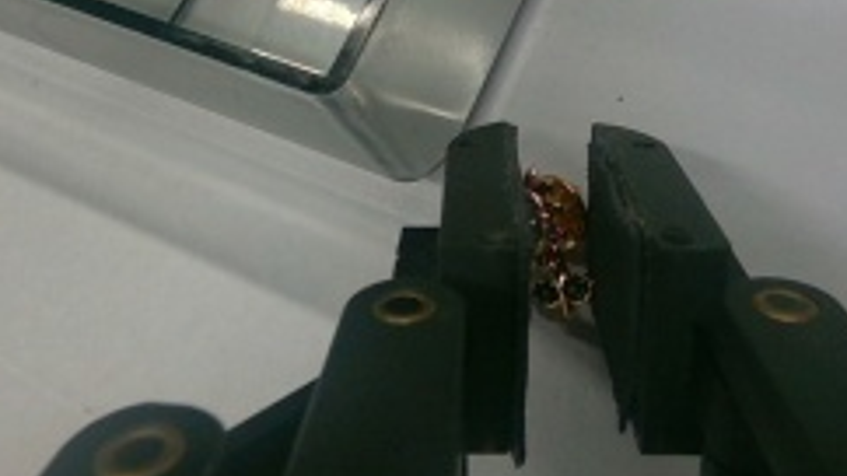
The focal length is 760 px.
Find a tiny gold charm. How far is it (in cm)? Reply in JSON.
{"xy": [561, 285], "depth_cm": 9.3}
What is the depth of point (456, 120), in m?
0.119
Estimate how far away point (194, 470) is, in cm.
5.4
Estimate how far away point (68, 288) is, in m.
0.125
